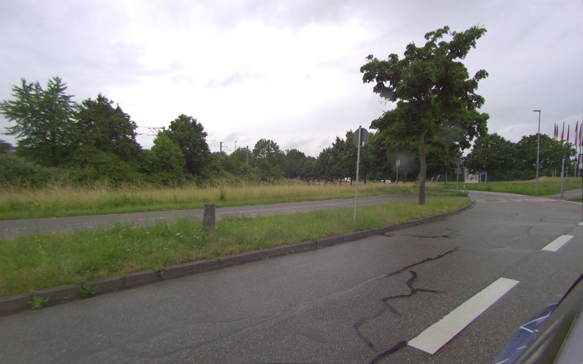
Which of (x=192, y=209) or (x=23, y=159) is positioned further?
(x=23, y=159)

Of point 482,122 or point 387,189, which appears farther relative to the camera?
point 482,122

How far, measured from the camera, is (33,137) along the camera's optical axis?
30473mm

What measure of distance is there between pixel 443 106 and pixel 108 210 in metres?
15.2

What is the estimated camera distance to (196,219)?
745 cm

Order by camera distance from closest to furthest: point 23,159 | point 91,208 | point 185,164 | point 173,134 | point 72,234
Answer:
point 72,234
point 91,208
point 23,159
point 173,134
point 185,164

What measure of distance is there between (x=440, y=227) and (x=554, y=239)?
2787mm

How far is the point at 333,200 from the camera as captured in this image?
16695 mm

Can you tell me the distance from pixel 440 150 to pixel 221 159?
4580 cm

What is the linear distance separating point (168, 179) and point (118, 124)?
27.4 ft

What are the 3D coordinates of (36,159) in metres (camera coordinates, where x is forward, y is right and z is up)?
(30.14, -25.11, 1.81)

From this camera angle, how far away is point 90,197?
11215 mm

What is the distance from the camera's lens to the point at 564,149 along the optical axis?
73855 mm

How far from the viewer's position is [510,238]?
7975 mm

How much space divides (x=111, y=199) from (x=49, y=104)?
2752cm

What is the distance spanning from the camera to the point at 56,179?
88.5 ft

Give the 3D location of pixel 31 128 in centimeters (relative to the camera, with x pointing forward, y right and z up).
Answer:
(2927, -2490, 472)

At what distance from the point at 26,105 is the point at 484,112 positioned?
4876 cm

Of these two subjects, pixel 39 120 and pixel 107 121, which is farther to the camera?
pixel 107 121

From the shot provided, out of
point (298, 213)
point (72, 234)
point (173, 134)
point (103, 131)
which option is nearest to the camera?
point (72, 234)

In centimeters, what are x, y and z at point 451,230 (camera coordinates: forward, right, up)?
(920, 502, -154)

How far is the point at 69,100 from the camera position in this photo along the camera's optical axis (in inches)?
1307

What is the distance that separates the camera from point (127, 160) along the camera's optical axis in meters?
36.2
